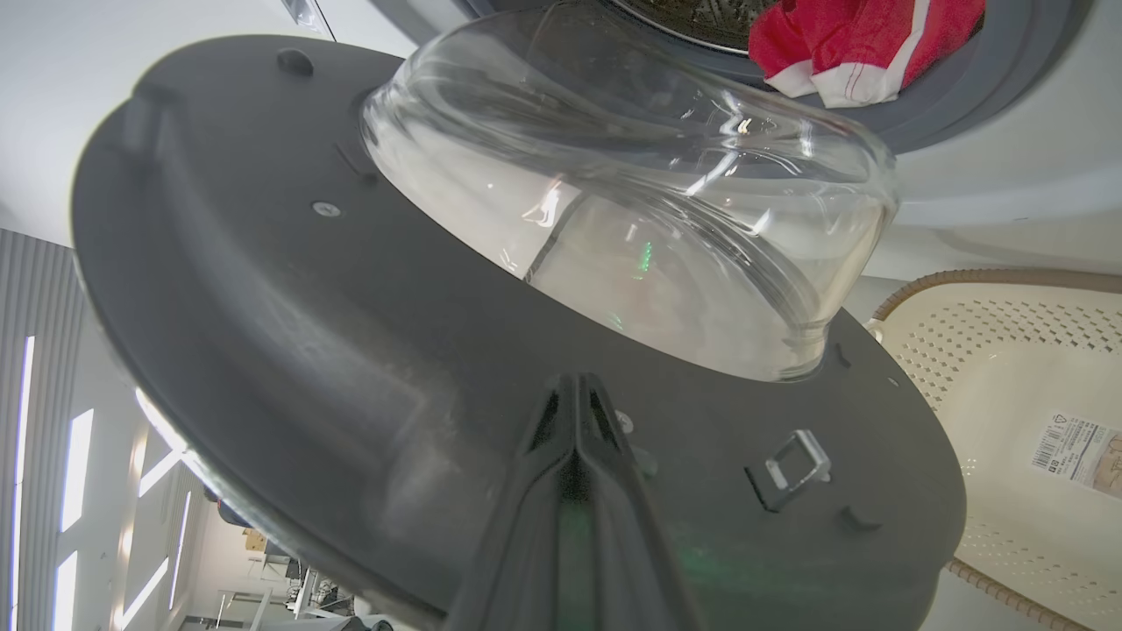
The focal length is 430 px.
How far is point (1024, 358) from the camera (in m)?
0.405
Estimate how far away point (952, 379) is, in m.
0.448
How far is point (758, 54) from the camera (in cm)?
34.2
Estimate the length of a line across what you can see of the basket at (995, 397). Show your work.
Real size ~ 24.9 cm
Endpoints: (995, 270), (995, 597)
Apparent size = 597 - 270 = 327 px
